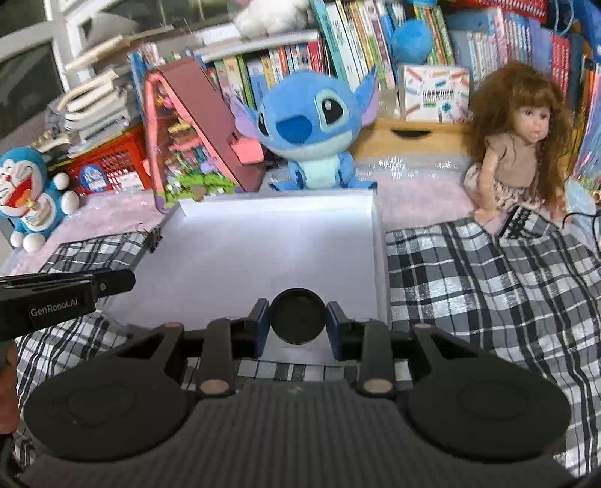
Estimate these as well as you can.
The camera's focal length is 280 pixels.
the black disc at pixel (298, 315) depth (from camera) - 0.147 metres.
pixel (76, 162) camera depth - 0.489 metres.
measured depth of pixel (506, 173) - 0.326 metres.
